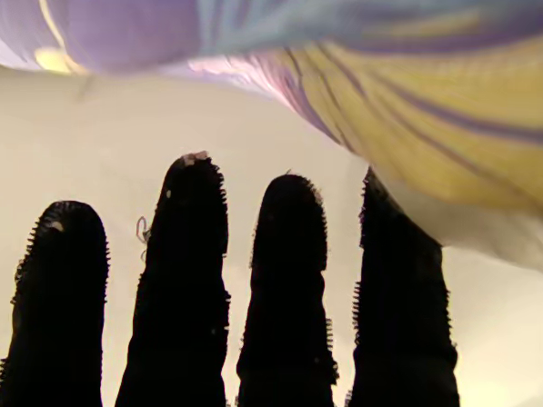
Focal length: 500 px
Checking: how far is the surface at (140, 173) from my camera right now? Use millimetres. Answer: 492
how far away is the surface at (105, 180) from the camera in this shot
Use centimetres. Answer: 48.9
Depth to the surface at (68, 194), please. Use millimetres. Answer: 484
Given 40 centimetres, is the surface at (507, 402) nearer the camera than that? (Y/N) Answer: N
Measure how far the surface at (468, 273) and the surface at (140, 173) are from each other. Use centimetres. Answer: 38.6
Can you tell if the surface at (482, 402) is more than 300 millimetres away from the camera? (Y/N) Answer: Y
